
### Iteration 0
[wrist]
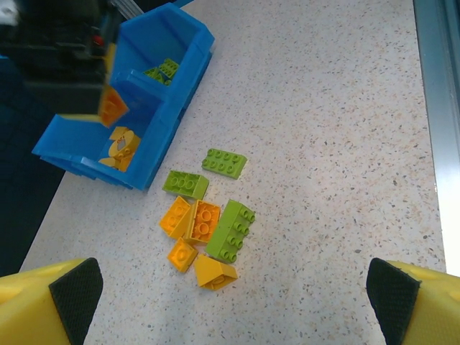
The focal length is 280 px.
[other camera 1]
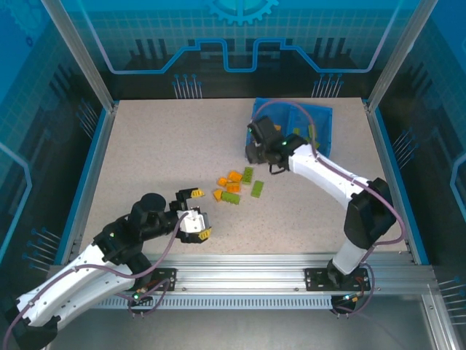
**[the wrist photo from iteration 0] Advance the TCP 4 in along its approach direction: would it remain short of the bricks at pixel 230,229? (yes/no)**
yes


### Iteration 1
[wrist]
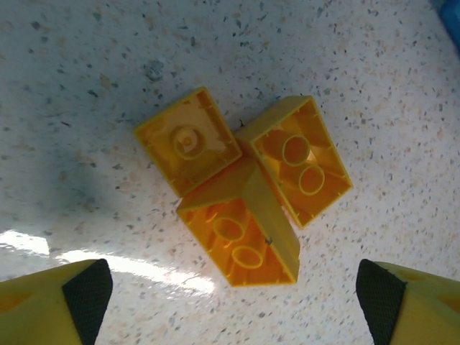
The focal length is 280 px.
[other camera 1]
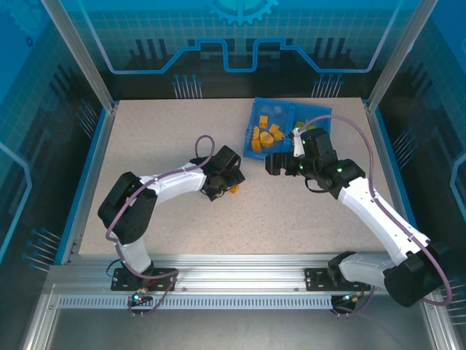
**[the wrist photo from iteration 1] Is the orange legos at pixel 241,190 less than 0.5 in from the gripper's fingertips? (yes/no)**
no

